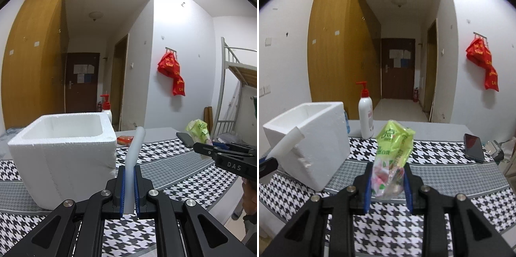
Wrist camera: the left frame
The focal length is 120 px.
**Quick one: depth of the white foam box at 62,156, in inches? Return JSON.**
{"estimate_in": 5.7}

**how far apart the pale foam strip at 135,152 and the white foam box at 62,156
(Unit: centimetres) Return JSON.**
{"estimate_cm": 9.7}

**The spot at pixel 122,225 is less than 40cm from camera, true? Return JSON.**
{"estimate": true}

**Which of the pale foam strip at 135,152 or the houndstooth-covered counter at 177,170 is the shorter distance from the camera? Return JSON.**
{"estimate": "pale foam strip"}

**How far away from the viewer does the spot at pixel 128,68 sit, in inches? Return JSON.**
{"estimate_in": 75.5}

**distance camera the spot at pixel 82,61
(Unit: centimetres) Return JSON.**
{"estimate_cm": 316.1}

